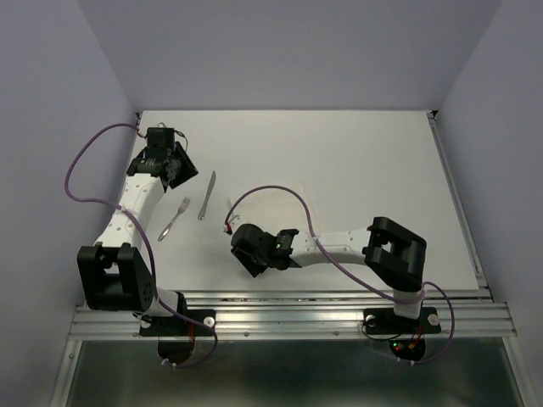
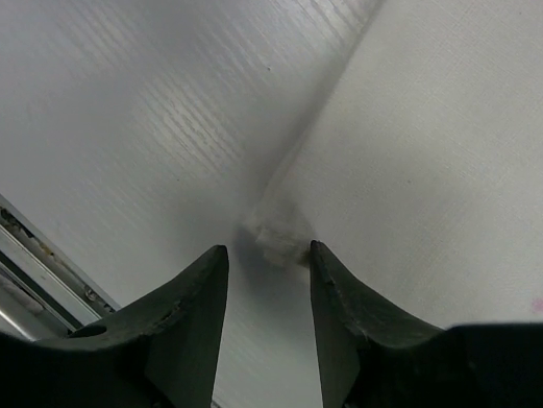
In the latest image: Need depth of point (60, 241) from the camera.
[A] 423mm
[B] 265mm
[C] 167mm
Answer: [C] 167mm
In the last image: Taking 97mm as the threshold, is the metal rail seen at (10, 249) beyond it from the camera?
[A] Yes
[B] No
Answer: [A] Yes
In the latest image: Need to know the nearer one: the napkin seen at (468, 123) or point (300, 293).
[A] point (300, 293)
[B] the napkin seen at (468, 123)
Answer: [B] the napkin seen at (468, 123)
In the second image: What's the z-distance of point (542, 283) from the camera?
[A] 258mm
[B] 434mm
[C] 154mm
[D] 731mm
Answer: [C] 154mm
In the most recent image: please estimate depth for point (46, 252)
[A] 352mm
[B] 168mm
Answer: [B] 168mm
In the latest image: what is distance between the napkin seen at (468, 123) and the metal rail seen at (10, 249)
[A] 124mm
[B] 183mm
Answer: [B] 183mm
